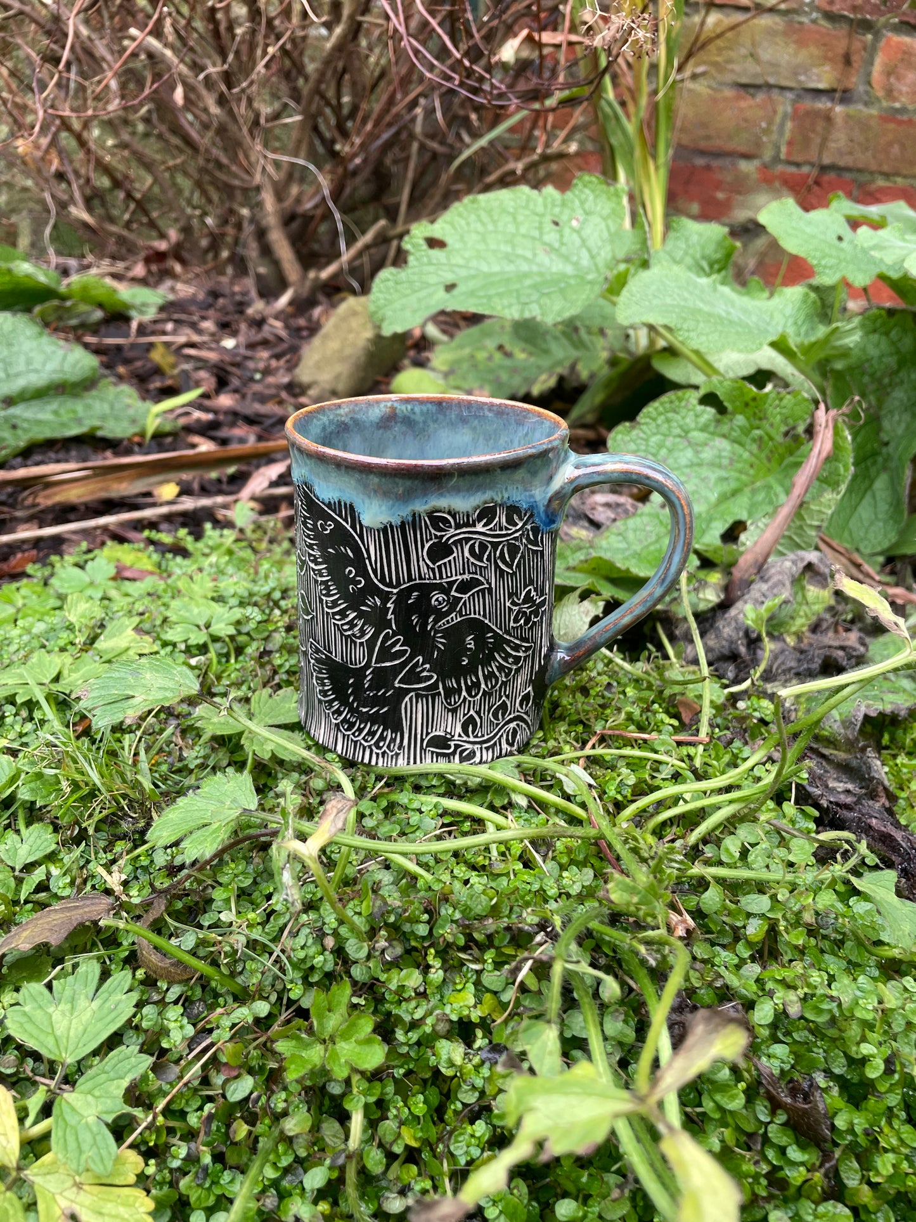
Who's farther from the camera here, the mug rim or the large green leaf at 712,472?
A) the large green leaf B) the mug rim
=> A
What's the depth of the blue glazed mug at 444,571 in this frame?
A) 37 cm B) 80 cm
=> A
Tell me how long the mug rim is, end to end.
A) 5 cm B) 8 cm C) 4 cm
=> B
